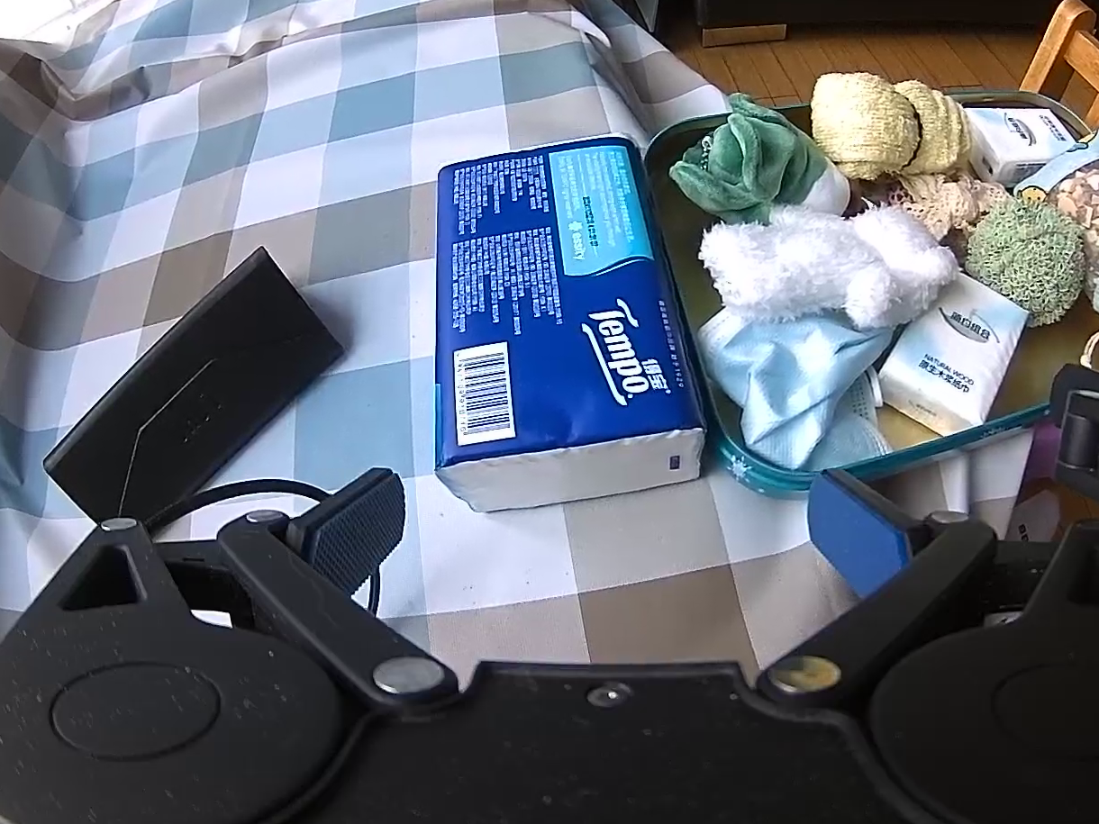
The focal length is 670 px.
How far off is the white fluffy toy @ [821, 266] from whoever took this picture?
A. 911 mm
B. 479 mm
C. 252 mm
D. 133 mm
C. 252 mm

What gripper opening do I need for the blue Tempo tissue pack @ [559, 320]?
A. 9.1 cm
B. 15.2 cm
A. 9.1 cm

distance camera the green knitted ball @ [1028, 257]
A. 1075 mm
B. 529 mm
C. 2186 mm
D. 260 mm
D. 260 mm

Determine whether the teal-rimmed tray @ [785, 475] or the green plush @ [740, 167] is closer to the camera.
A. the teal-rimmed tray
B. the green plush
A. the teal-rimmed tray

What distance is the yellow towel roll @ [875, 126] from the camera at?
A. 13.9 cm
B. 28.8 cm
B. 28.8 cm

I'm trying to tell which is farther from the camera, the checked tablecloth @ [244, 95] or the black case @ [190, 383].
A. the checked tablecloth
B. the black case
A. the checked tablecloth

